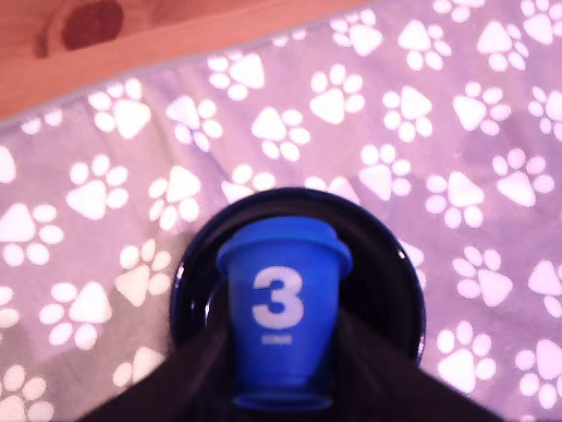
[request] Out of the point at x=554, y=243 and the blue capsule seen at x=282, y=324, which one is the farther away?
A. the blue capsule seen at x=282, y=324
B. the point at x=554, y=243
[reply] B.
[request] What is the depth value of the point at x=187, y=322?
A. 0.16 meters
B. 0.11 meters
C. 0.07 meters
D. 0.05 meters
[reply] A.
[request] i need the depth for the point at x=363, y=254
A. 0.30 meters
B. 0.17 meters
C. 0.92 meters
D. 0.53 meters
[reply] B.
